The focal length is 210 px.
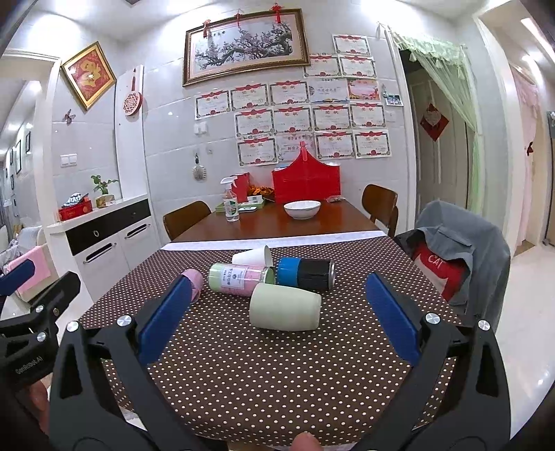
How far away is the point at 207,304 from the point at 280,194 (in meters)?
0.987

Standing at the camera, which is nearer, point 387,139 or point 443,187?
point 387,139

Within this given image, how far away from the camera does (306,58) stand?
1.220 metres

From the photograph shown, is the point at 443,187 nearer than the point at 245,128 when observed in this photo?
No

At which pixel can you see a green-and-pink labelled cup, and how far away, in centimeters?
(239,279), 40.5 centimeters

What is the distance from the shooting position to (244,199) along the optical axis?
1.377 meters

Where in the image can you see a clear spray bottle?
(231,205)

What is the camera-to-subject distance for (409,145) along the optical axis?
1.341 m

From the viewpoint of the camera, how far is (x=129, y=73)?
4.192 ft

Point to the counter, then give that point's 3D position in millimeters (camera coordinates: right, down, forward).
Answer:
(278, 364), at (-1, 217, 253)

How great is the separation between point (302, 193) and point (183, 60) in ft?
4.747

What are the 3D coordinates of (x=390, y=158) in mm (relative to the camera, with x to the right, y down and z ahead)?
(816, -407, 1383)

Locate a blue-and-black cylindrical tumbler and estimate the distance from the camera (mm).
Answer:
[305, 274], 411 mm

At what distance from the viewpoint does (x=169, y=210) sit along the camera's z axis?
5.280ft

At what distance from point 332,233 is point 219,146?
1.095 meters

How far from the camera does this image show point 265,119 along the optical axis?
4.542 feet

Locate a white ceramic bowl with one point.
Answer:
(302,209)

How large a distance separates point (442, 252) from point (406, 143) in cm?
108.9

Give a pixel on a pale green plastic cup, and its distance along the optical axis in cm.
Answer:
(284, 311), 29.8 cm

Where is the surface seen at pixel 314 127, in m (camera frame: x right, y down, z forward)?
(0.247, -0.594, 1.375)

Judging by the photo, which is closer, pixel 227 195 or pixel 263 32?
pixel 227 195

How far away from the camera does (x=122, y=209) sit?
1247 mm

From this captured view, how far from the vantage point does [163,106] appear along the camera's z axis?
139.2cm
